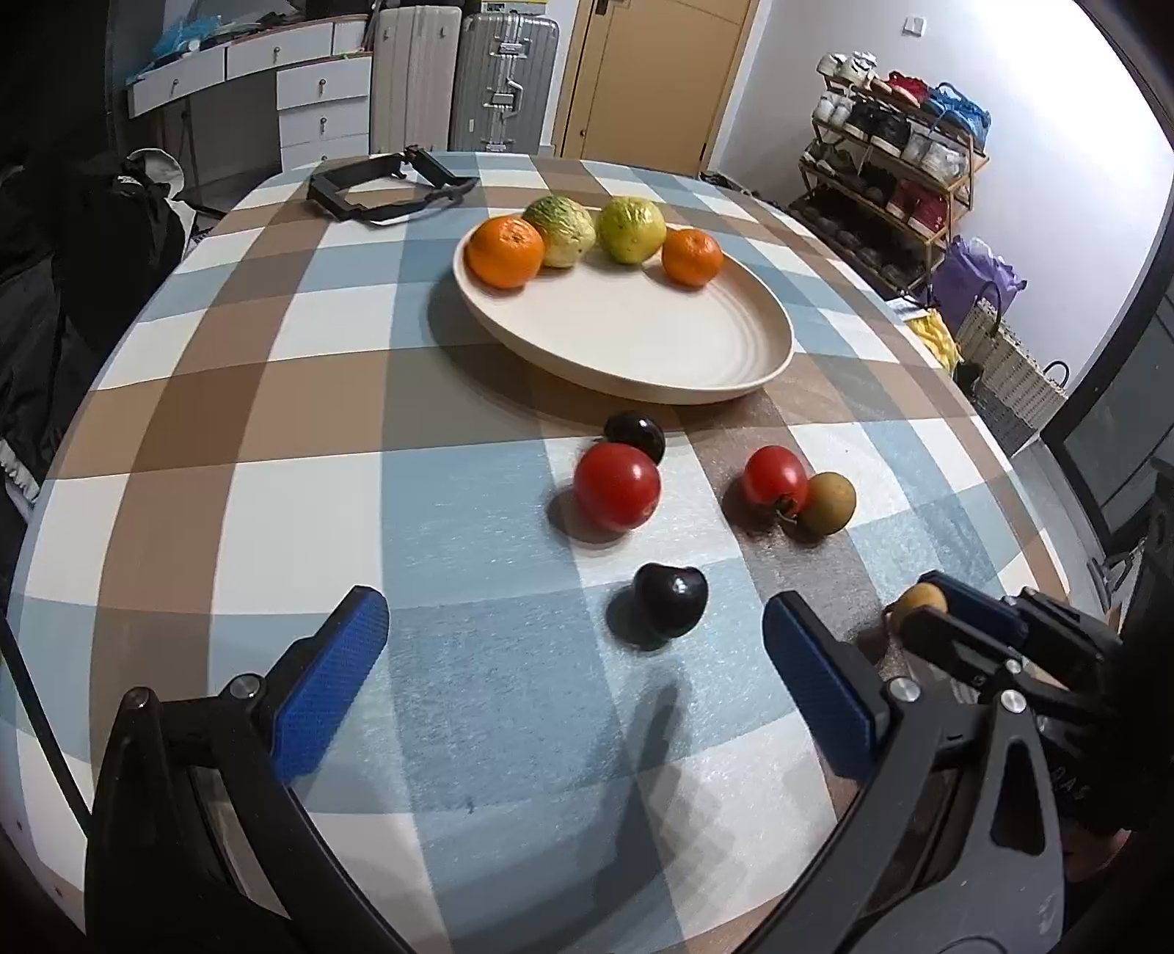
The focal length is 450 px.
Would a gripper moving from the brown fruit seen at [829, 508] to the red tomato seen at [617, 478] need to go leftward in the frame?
yes
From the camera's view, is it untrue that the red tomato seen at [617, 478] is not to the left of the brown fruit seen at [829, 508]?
yes
